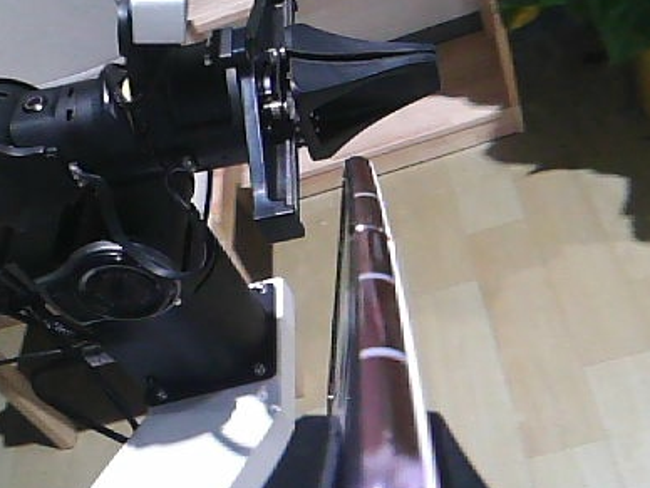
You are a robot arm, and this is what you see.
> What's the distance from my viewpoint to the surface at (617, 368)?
134.9 centimetres
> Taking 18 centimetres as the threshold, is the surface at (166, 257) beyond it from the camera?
yes
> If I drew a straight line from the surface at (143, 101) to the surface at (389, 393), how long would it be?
32.0 centimetres
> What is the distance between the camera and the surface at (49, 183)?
40.8 centimetres
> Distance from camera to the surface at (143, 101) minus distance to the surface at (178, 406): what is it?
-15.3 centimetres
